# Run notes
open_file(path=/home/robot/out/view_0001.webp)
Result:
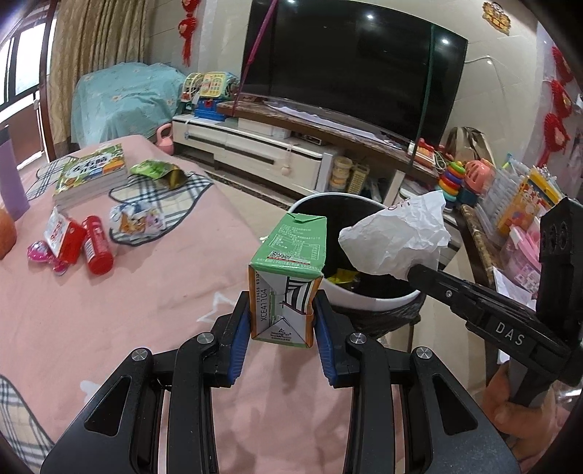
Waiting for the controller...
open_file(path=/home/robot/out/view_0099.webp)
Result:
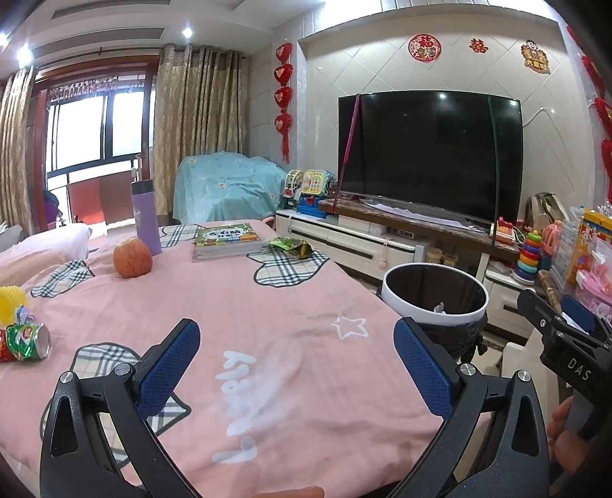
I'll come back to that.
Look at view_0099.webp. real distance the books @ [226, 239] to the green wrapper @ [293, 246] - 16.8 cm
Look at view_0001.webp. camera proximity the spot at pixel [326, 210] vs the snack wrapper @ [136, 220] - the snack wrapper @ [136, 220]
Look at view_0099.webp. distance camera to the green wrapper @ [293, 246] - 54.2 cm
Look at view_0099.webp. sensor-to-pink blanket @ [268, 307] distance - 35.2 cm
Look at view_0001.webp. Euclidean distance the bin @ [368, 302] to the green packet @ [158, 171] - 35.7 cm
